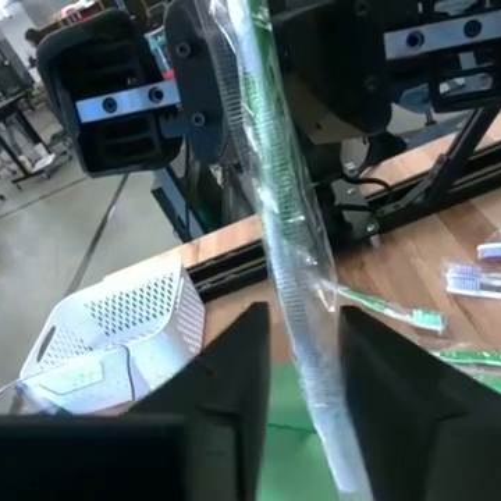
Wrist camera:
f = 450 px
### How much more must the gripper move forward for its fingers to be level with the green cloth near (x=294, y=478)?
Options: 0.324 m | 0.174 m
0.174 m

